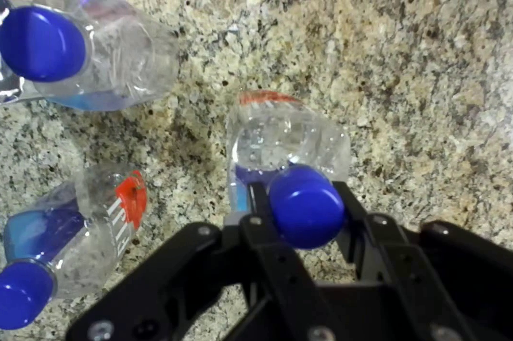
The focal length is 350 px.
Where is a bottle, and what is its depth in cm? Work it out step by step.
Location: (68, 236)
Edge pixels: (34, 203), (92, 291)
Size in pixels = sqrt((92 - 34)^2 + (291 - 203)^2) = 105 px
Real size: about 7.0 cm
Depth = focal length * real size / size in pixels = 350 * 7.0 / 105 = 23.3 cm
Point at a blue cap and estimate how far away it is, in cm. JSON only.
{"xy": [42, 48], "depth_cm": 14.4}
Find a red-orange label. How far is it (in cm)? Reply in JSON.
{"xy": [132, 188], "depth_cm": 29.9}
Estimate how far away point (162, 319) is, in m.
0.084
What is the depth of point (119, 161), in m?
0.345
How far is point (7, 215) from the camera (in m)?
0.361
